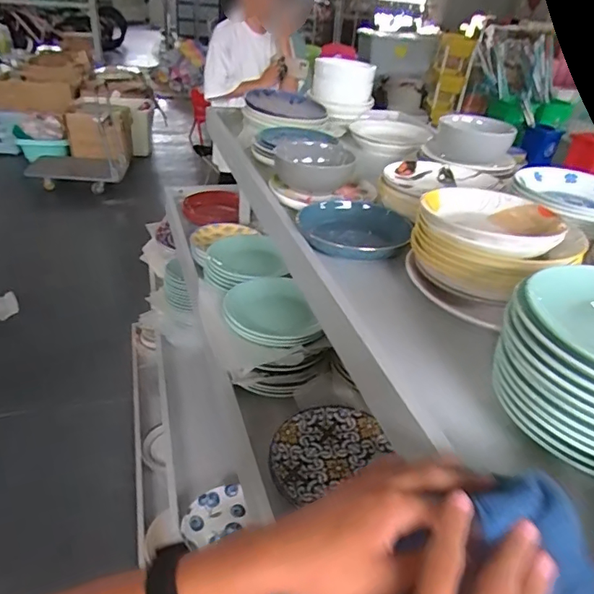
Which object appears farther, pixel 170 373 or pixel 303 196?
pixel 170 373

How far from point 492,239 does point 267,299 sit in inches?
18.91

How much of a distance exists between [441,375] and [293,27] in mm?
2340

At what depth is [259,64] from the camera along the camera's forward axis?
7.333 feet

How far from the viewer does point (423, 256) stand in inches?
25.86

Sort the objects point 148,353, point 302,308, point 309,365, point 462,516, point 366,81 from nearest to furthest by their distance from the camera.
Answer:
point 462,516 < point 309,365 < point 302,308 < point 366,81 < point 148,353

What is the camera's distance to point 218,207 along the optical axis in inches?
62.18

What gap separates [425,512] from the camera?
339 millimetres

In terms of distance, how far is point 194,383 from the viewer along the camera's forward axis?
5.091 feet

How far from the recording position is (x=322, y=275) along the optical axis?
2.536 ft

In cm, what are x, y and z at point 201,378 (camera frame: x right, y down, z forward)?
(-29.2, 24.8, 153.2)

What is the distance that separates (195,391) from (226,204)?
1.942ft

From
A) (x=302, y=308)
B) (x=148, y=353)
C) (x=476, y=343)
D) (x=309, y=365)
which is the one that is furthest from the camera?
(x=148, y=353)

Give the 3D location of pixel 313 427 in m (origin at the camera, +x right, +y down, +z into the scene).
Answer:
(0.028, 0.216, 0.832)

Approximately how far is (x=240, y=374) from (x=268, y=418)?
10.9 centimetres

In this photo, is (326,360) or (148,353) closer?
(326,360)

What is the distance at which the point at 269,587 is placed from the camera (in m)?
0.32

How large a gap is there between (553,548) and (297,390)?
1.944 feet

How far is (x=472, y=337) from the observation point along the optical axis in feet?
2.40

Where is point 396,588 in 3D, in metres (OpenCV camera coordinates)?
(0.063, 0.184, 0.317)

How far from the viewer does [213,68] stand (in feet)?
7.48

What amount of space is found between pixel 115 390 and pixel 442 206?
189.4 centimetres

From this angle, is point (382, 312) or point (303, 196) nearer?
point (382, 312)
